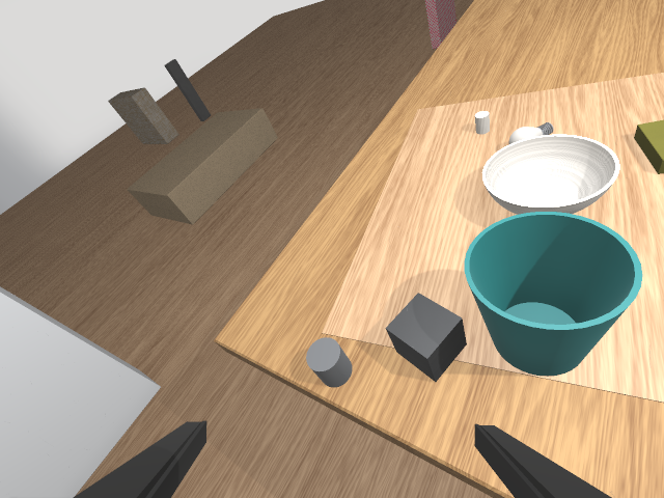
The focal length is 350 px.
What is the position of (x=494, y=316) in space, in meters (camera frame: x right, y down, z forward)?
(0.094, 0.039, 0.201)

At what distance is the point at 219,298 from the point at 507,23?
1.26 m

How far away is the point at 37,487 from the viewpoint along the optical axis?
0.95 m

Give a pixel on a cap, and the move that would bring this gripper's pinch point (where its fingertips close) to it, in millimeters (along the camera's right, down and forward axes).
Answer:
(329, 362), offset (-5, 38, 176)

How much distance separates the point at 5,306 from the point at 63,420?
374mm

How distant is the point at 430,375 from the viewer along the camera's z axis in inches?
10.31

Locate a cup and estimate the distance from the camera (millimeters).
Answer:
[550,286], 258 millimeters

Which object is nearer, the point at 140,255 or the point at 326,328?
the point at 326,328

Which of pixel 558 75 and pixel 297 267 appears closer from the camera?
pixel 297 267

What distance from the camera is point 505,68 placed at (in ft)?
1.79

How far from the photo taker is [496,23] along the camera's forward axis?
2.216 feet

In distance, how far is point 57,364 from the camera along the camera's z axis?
0.94 metres

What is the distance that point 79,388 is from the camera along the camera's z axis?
0.99 meters

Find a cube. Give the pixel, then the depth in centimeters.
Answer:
(427,335), 24.9 centimeters

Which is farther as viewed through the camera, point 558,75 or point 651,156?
point 558,75

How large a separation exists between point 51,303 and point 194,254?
0.89 meters

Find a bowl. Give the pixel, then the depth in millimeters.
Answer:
(550,173), 356 millimeters

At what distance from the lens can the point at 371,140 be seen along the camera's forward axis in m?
0.54

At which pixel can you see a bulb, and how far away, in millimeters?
(530, 132), 377 millimeters

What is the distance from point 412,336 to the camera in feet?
0.83

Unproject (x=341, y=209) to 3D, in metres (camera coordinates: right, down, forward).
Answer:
(0.013, -0.052, 0.451)

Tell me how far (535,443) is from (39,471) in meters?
1.28
